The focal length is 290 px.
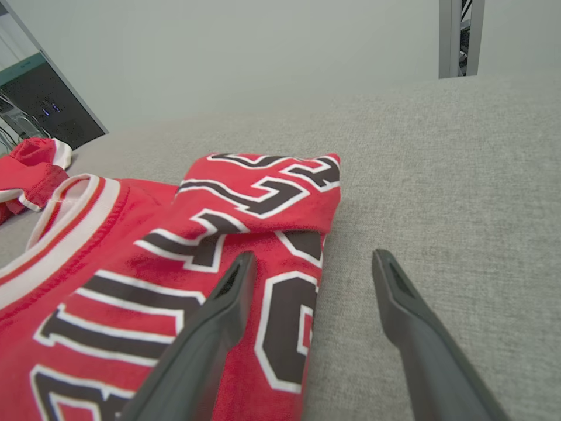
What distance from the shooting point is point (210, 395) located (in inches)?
2.57

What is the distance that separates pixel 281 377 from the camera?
0.09 meters

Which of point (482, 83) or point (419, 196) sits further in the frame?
point (482, 83)

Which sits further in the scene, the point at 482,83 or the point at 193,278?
the point at 482,83

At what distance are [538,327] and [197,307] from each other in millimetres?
119

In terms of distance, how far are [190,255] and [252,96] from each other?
652mm

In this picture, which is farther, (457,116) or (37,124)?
(37,124)

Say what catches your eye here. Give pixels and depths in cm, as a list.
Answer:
- garment [169, 246]: 10.1 cm

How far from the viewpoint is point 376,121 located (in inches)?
9.22

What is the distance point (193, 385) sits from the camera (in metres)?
0.06

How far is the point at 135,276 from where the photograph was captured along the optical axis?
0.10 metres

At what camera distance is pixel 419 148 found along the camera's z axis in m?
0.18

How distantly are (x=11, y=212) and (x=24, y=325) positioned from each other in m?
0.30

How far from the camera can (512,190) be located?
0.440 feet

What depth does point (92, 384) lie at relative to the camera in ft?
0.28

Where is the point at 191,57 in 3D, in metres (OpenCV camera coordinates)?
(-0.195, -0.339, 0.687)

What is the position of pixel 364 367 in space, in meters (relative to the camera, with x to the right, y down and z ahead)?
(0.032, 0.059, 0.101)

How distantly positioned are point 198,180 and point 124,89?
0.86 meters
